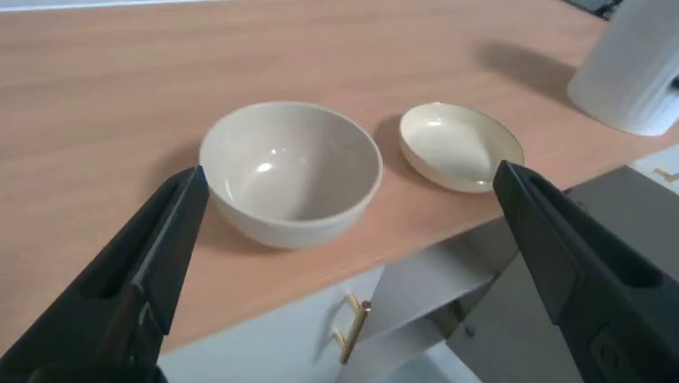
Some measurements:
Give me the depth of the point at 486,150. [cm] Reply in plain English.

The point at 486,150 sits about 44.5 cm away.

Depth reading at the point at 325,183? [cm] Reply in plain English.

About 34.5 cm.

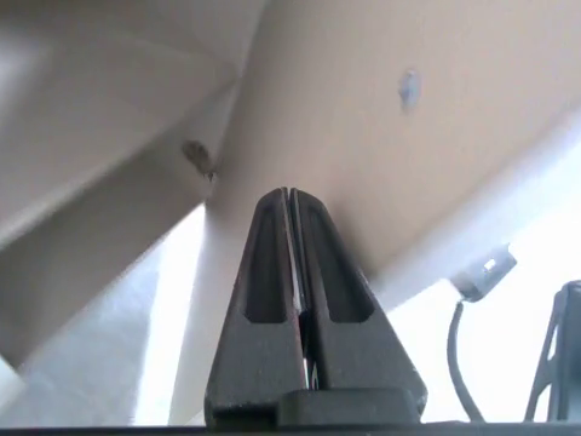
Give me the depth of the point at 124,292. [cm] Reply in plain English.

The point at 124,292 sits about 69.5 cm away.

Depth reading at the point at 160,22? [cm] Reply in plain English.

About 46.3 cm.

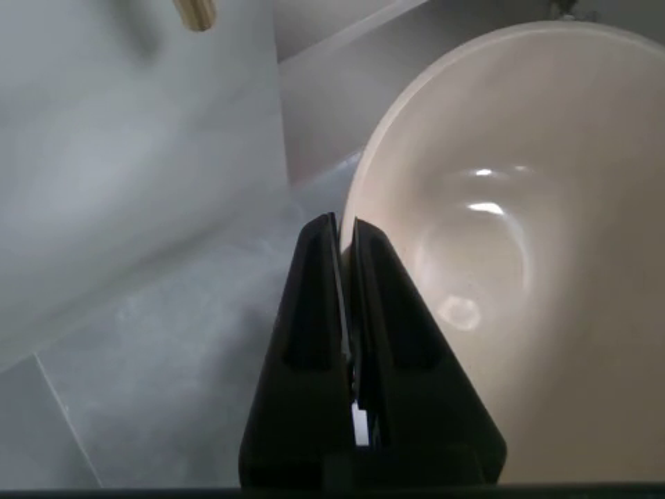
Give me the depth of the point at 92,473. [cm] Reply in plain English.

The point at 92,473 sits about 62.4 cm away.

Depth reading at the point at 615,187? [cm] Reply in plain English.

About 16.4 cm.

